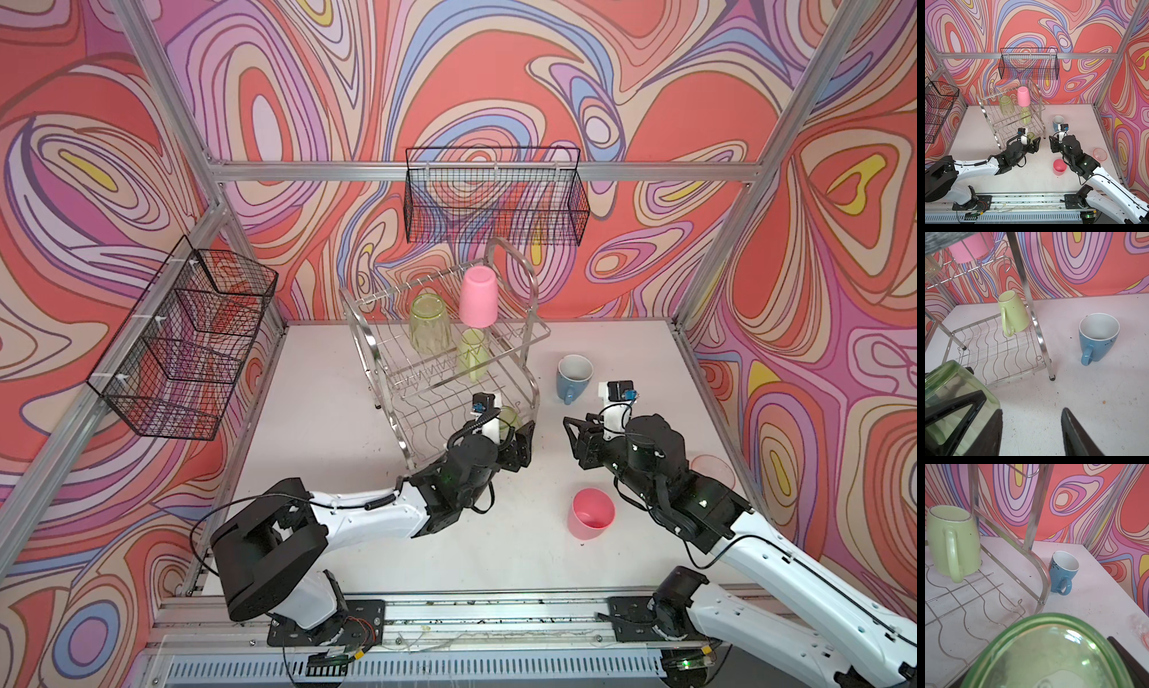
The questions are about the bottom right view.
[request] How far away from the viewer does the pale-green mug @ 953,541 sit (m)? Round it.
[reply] 0.20m
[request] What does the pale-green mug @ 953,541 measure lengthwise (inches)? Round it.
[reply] 5in
